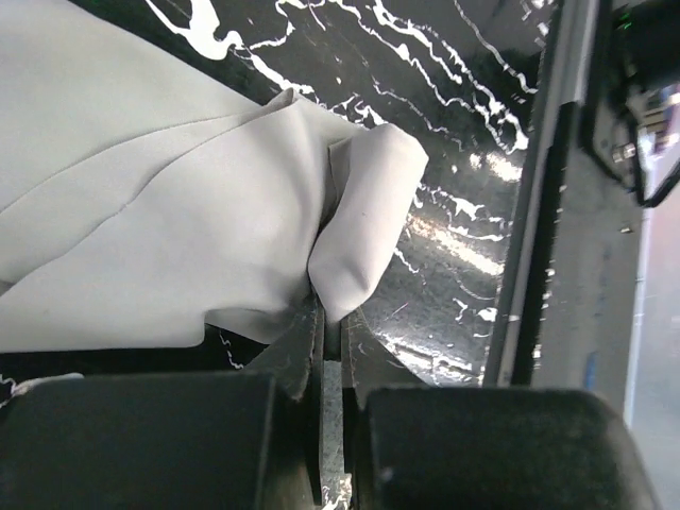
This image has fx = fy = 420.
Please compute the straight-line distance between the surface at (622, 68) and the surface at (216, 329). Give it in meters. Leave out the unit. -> 0.33
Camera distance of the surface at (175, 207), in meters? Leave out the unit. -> 0.12
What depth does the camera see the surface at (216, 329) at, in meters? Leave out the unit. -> 0.13
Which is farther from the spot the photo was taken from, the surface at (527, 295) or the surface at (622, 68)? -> surface at (622, 68)
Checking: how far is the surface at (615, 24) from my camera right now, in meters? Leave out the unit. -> 0.30
